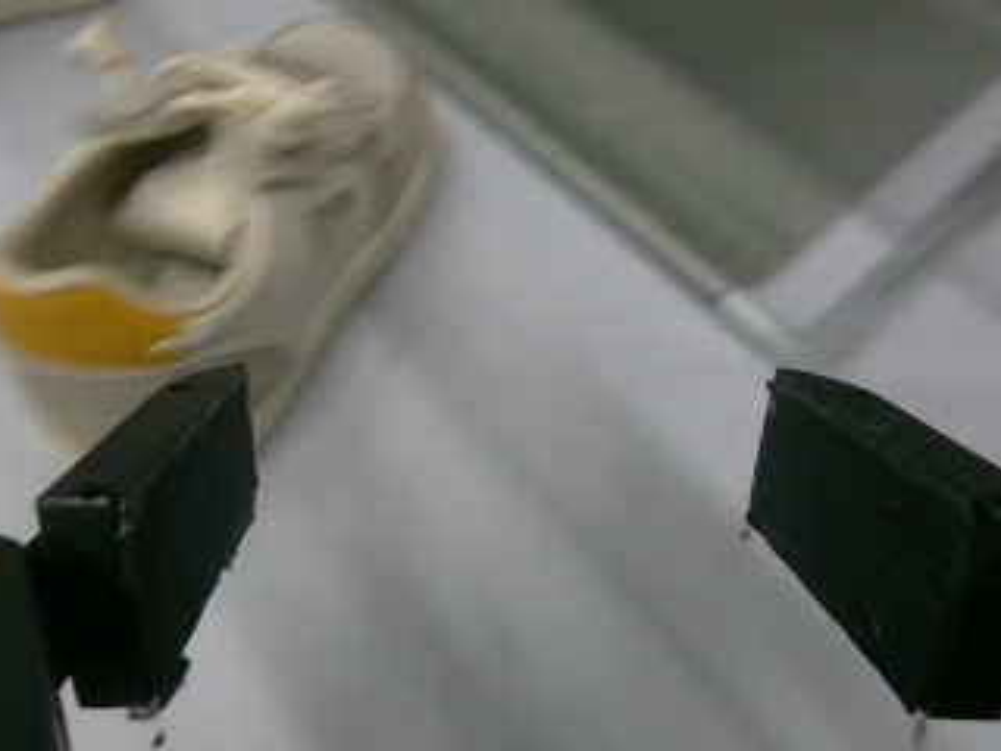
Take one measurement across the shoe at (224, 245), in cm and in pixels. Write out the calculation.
True size ~ 7.1 cm
Edge pixels: (98, 137), (326, 333)
Size in the image = sqrt((326 - 98)**2 + (333 - 137)**2) = 301 px
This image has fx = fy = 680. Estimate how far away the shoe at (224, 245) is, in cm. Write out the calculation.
Distance from the camera = focal length * true size / size in the image = 680 * 7.1 / 301 = 16.0 cm
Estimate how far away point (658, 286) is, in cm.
21.7
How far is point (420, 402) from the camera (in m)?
0.19
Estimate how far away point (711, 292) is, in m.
0.21
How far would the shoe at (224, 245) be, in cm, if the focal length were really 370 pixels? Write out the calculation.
Distance from the camera = focal length * true size / size in the image = 370 * 7.1 / 301 = 8.7 cm
